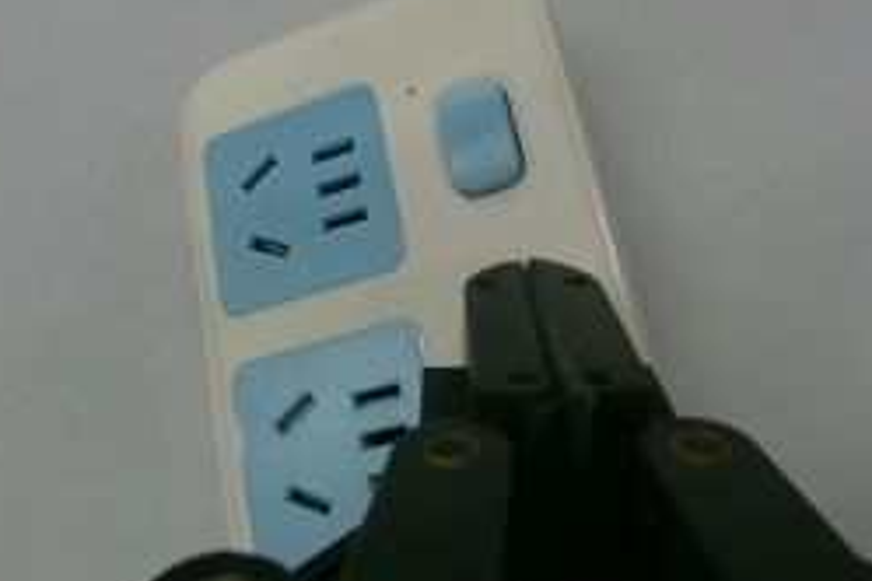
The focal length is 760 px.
How wide is the blue switch at (478, 127), for grasping purposes (inches)?
0.4 in
How far does the camera sit from the power strip at (386, 145) (inches)?
4.9 in
Measure how far the power strip at (386, 145) and the blue switch at (478, 127) are from each other. [inches]
0.6 in
Distance of the blue switch at (478, 127) from the lens (inches)?
4.7 in
